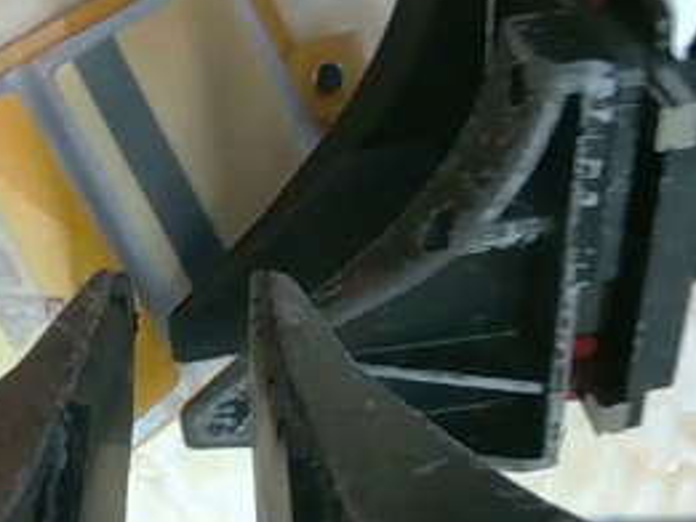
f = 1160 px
Q1. which is nearer, point (636,512) or point (446,126)
A1. point (446,126)

Q2. which is nearer, point (414,424) or point (449,94)
A2. point (414,424)

Q3. which is nearer, point (182,209) or point (646,246)
A3. point (646,246)

Q4. So how far away from us is point (340,302) in this picture?
A4. 23.5 cm

